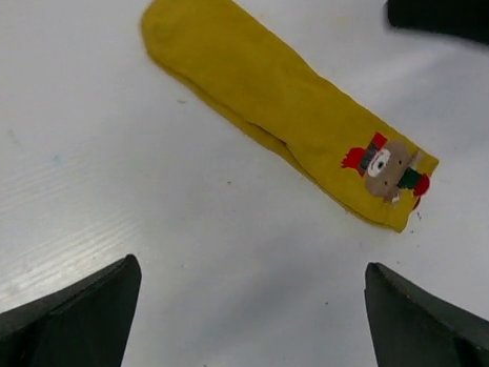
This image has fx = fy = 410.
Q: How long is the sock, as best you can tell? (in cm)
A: 27.6 cm
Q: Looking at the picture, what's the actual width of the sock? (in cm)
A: 8.0 cm
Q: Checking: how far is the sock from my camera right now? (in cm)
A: 33.7 cm
